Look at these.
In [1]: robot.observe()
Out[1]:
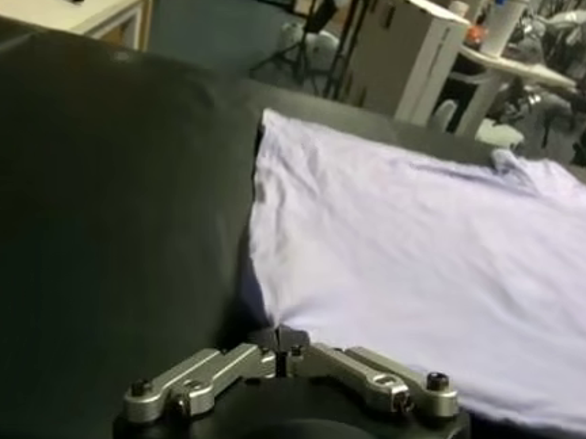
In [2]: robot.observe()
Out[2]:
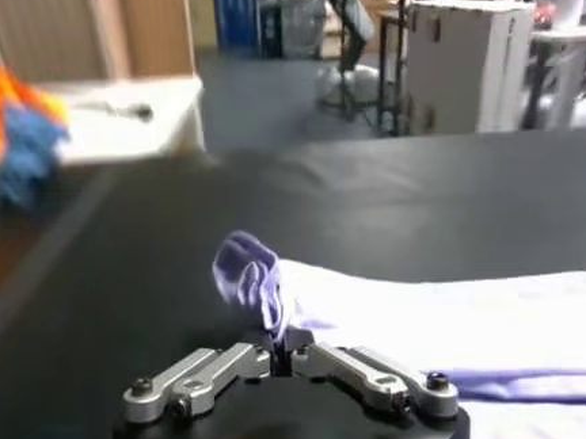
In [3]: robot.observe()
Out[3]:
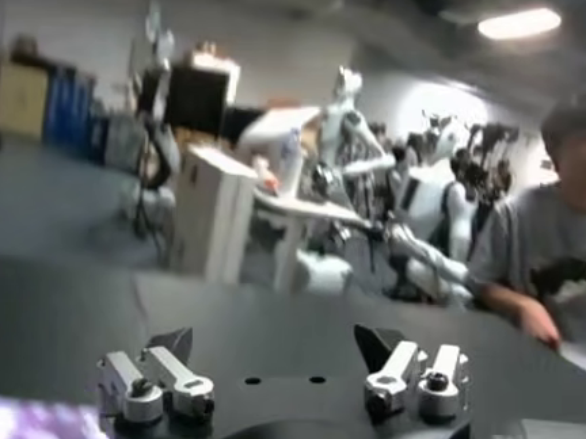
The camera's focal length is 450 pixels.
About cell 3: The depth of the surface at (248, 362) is 459 mm.
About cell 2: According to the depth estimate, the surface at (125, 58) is 1976 mm from the camera.
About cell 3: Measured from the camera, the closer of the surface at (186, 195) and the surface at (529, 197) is the surface at (529, 197).
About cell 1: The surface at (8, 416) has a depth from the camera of 195 mm.
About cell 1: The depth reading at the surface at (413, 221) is 444 mm.
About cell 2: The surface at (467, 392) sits 262 mm from the camera.
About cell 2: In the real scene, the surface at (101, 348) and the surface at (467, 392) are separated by 234 mm, point to point.
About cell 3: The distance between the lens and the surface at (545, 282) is 1252 mm.
